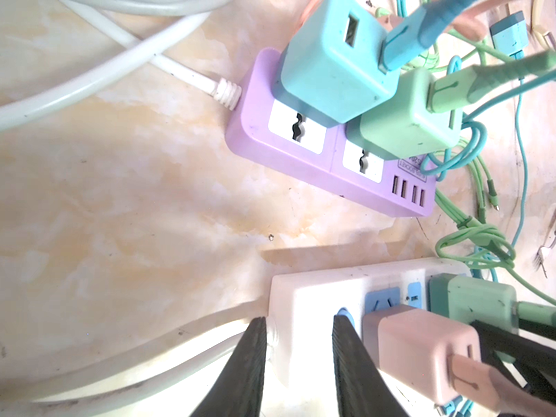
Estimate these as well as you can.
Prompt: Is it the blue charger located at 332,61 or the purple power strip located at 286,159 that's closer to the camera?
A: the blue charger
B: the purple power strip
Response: A

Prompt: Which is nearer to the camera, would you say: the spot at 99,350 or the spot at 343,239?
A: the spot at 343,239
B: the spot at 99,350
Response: B

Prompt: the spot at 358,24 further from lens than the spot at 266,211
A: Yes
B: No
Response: B

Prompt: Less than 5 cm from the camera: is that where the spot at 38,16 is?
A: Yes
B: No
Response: B

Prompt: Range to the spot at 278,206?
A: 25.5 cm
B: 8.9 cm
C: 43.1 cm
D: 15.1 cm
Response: D

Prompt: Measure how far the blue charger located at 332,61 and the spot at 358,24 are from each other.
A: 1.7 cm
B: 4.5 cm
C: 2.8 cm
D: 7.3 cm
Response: A

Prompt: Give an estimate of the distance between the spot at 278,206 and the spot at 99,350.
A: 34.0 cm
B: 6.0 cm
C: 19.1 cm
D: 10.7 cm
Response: D

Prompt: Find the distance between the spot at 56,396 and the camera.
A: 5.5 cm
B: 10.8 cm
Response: B

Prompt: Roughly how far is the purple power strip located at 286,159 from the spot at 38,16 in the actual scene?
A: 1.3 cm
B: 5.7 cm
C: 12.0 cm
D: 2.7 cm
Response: C

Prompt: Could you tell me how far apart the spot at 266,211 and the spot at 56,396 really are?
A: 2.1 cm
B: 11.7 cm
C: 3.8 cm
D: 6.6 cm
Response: B

